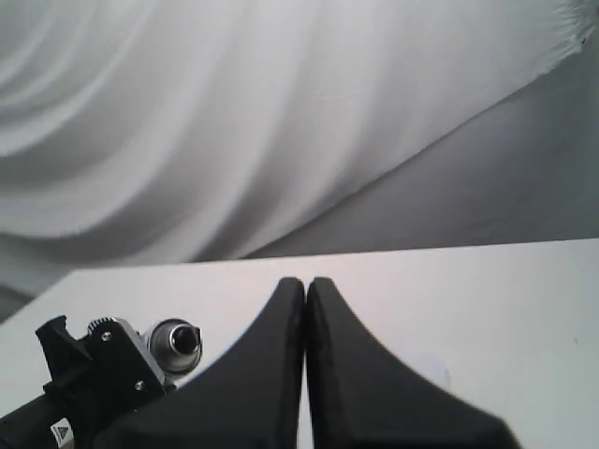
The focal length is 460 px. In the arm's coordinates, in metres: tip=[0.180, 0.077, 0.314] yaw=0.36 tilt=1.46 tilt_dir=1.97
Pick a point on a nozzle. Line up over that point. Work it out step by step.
Nozzle: at (184, 341)
Where the gripper would land: below the image
Error right in the image ≈ -0.176 m
Error up in the image ≈ 0.247 m
Image right, in the arm's axes = (cos(yaw), sin(yaw)) = (cos(0.36), sin(0.36)) = (0.936, 0.352)
Image up, in the arm's axes = (-sin(yaw), cos(yaw)) = (-0.352, 0.936)
Move = error right * image right + error up * image up = -0.176 * (0.936, 0.352) + 0.247 * (-0.352, 0.936) = (-0.252, 0.169) m
Target = tip + move = (0.180, 0.077) + (-0.252, 0.169) = (-0.072, 0.246) m
Length of the move = sqrt((-0.252)^2 + 0.169^2) = 0.303 m
Lined up already (within 0.02 m)? 0.303 >= 0.02, so no
